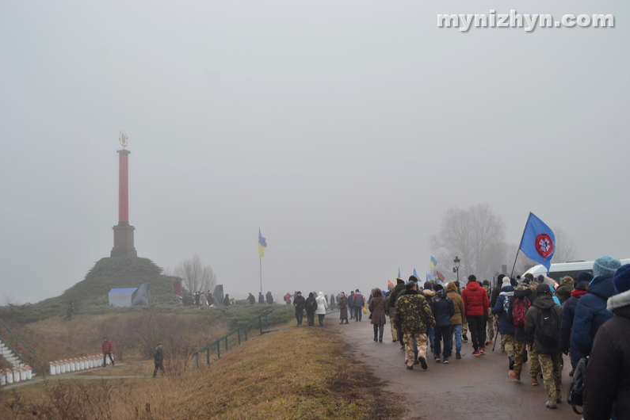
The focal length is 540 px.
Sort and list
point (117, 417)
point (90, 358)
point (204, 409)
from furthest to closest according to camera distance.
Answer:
point (90, 358) > point (117, 417) > point (204, 409)

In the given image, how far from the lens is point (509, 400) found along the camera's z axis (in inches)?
326

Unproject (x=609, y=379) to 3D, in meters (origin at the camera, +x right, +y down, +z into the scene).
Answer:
(1.76, 1.02, 3.22)

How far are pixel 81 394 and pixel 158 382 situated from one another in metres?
4.50

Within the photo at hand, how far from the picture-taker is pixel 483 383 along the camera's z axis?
9710 mm

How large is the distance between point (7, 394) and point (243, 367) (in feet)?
41.3

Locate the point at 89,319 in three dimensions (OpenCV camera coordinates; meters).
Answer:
(-18.92, 9.24, 45.27)

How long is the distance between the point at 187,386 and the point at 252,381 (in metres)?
5.79

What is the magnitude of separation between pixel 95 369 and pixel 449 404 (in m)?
27.2

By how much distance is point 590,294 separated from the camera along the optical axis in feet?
18.2

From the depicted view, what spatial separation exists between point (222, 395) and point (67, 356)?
28.5m

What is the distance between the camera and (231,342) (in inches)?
1256

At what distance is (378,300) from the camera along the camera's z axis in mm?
18172

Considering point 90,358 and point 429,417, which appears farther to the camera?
point 90,358

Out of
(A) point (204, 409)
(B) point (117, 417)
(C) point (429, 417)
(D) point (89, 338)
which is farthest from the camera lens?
(D) point (89, 338)

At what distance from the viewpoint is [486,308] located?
44.5 feet

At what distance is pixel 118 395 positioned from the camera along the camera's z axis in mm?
16804

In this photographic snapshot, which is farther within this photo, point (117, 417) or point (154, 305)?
point (154, 305)

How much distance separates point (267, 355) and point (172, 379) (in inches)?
160

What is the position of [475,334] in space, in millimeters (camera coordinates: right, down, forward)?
(3989, 3113, 13413)

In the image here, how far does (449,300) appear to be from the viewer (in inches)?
491

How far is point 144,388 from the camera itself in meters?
18.1

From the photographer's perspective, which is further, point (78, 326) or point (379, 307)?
point (78, 326)
